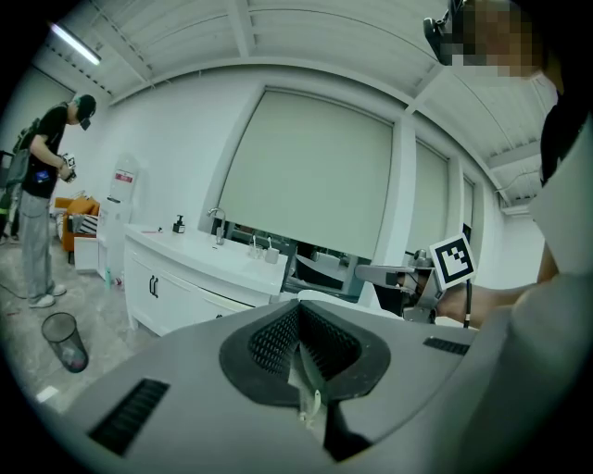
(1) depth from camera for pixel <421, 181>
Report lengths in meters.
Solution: 1.293 m
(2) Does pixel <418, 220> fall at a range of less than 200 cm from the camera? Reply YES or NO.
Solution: YES
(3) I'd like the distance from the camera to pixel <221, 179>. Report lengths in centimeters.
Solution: 116.4 cm
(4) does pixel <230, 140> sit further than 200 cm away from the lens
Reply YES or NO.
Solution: NO
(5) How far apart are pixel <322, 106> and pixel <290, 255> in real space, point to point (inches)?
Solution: 66.4 in
